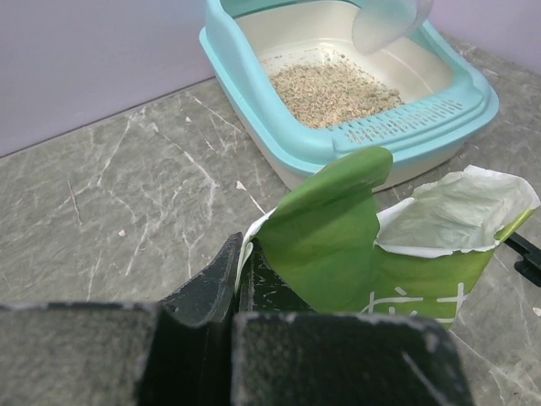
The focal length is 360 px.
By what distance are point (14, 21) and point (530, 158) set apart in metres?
0.791

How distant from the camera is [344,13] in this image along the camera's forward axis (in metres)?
0.703

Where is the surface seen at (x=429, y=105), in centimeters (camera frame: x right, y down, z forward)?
(20.3, -12.4, 46.0)

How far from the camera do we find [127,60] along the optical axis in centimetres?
64.1

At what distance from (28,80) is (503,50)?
2.962 feet

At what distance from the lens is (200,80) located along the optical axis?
29.35 inches

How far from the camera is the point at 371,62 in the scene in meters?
0.700

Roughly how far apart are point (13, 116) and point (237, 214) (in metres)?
0.439

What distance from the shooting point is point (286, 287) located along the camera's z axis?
0.092m

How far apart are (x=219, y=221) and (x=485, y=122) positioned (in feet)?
1.192

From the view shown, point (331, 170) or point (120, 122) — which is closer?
point (331, 170)

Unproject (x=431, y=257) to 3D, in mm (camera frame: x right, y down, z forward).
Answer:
(82, 28, 185)

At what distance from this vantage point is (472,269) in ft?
0.627

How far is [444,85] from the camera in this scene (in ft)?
1.755

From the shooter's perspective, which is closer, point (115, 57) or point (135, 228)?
point (135, 228)

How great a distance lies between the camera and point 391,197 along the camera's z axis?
50.0cm

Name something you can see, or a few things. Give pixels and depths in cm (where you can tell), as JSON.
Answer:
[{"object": "green pouch", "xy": [335, 235], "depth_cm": 16.1}, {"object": "scoop", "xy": [385, 20]}]

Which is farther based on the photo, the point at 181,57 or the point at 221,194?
the point at 181,57
